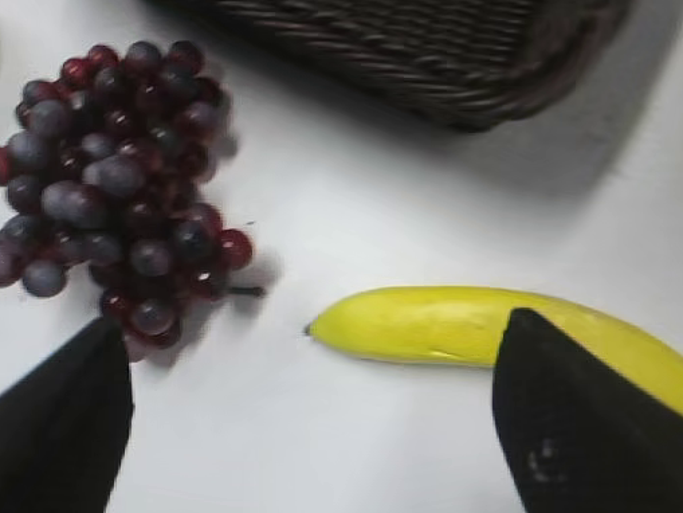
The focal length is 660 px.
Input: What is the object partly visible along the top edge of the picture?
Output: A dark woven basket
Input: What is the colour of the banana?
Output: The banana is yellow.
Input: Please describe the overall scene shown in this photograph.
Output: A bunch of dark red and purple grapes and a yellow banana rest on a white surface. Part of a dark woven basket is visible at the top. Two black gripper fingers extend into view from the lower left and lower right.
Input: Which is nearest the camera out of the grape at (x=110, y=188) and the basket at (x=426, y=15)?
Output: the grape
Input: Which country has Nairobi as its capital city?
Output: Kenya
